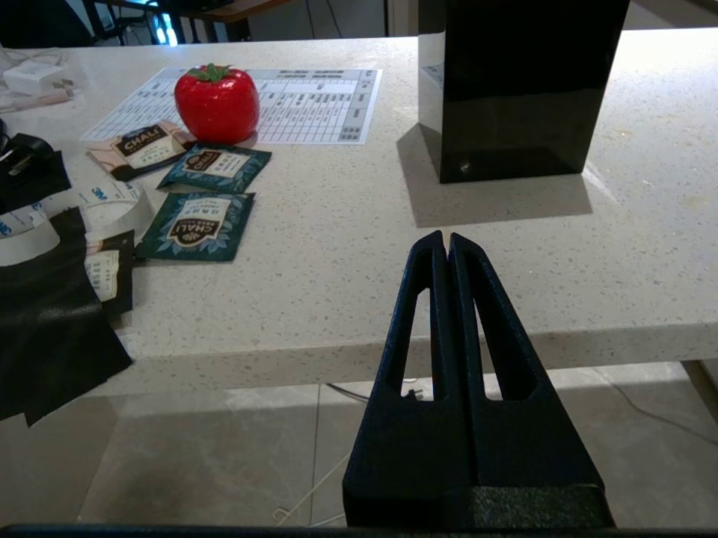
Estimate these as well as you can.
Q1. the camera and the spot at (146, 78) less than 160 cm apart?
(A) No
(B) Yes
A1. B

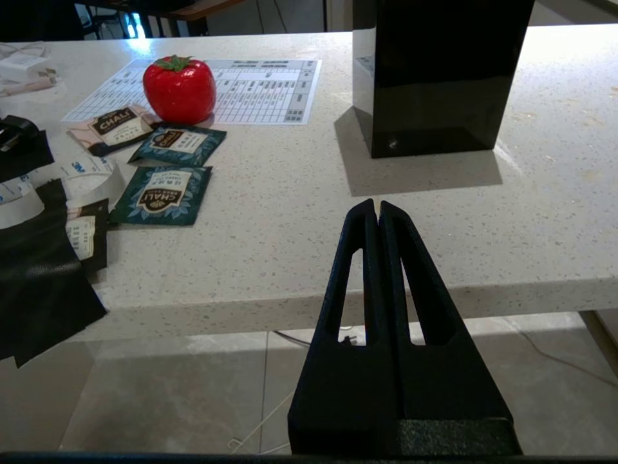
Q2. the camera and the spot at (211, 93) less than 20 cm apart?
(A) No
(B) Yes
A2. A

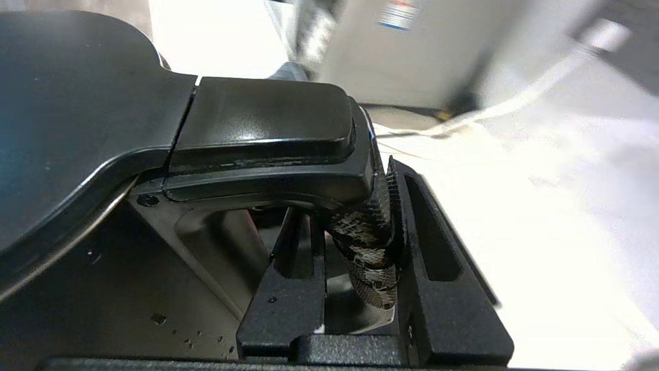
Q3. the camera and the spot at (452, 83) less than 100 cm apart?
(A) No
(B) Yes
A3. B

